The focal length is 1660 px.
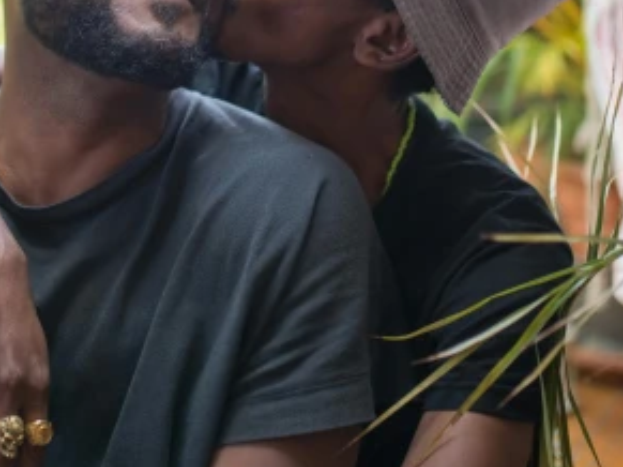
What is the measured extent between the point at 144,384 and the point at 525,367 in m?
0.36

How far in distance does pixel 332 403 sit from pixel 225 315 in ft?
0.41

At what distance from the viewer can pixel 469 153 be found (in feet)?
5.76

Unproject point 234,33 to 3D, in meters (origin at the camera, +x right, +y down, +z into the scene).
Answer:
(-0.08, -0.20, 1.64)

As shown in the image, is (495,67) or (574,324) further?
(495,67)

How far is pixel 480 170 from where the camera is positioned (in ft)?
5.62

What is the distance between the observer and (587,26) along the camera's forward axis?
3453 millimetres

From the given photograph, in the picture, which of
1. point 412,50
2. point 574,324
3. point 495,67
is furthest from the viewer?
point 495,67

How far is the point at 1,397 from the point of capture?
1439 mm

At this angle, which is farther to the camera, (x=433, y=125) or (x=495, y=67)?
(x=495, y=67)

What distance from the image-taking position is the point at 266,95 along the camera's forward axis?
1.77 metres

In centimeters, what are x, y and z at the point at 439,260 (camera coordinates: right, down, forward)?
(12, 3, 167)

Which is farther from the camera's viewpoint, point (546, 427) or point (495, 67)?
point (495, 67)

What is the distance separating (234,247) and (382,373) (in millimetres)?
207

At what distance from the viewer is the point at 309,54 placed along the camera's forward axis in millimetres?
1659

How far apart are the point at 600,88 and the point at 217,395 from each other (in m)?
2.05

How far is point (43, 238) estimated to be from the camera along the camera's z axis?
156 cm

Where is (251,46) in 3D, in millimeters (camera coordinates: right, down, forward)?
(-59, -185, 1645)

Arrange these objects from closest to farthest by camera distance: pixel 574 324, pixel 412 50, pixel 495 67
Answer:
pixel 574 324 < pixel 412 50 < pixel 495 67

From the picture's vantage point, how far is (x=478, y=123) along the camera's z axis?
421 centimetres

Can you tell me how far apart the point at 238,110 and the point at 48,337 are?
0.31 meters

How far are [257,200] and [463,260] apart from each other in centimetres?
22

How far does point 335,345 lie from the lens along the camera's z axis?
1475mm
